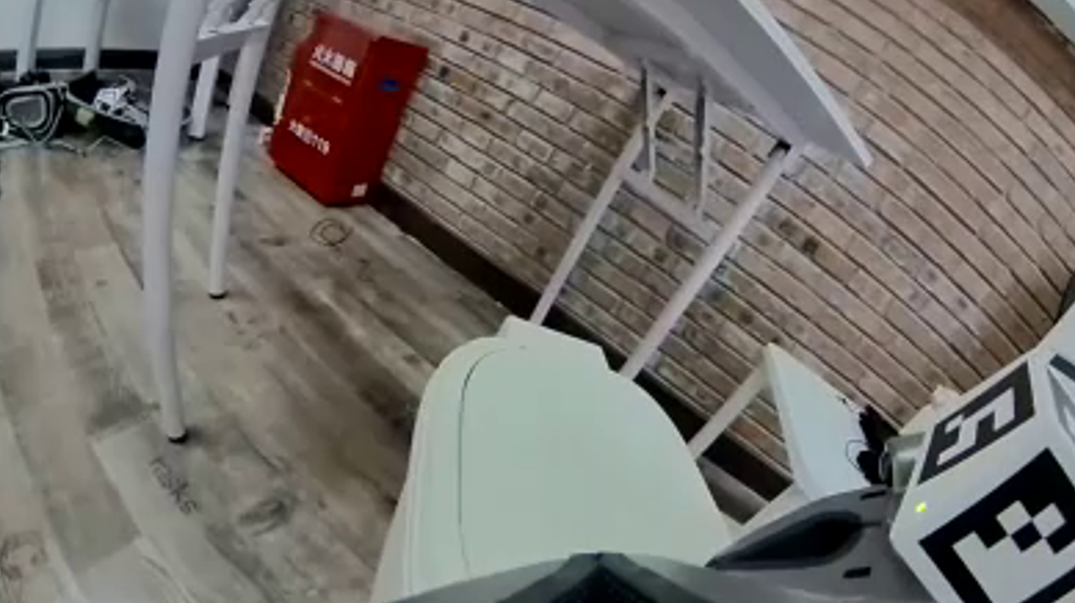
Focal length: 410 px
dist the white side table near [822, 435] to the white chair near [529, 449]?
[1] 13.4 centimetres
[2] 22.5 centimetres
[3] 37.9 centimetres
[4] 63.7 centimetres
[3]
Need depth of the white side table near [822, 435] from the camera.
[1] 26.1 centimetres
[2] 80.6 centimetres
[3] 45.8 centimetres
[3]
